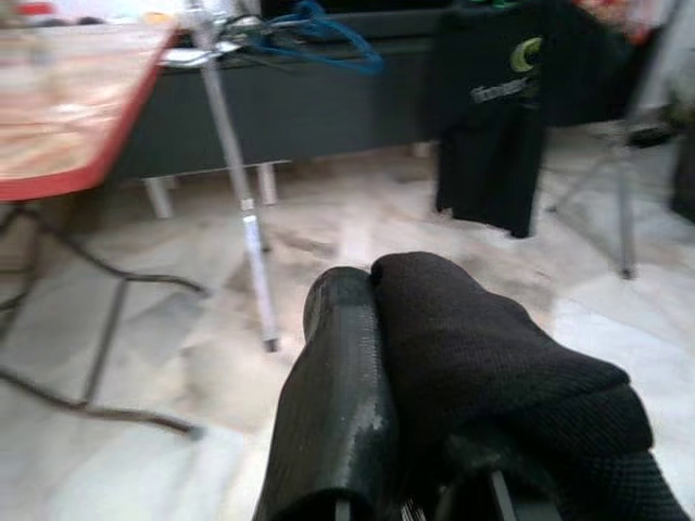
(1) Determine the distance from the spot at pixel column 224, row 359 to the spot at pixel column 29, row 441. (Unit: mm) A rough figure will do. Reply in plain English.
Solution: I get 436 mm.
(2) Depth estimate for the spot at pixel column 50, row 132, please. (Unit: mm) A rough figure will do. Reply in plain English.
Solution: 437 mm from the camera.
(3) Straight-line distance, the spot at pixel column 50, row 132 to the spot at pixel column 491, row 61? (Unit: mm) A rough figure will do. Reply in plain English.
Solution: Approximately 940 mm.
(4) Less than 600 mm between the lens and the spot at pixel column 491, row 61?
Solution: no
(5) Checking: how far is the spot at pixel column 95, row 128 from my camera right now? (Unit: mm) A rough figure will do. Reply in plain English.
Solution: Looks like 452 mm.
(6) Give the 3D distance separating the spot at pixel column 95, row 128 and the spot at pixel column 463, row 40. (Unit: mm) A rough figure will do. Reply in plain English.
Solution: Looks like 876 mm.
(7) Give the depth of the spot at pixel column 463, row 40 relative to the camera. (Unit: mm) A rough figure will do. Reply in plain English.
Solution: It's about 1034 mm away.
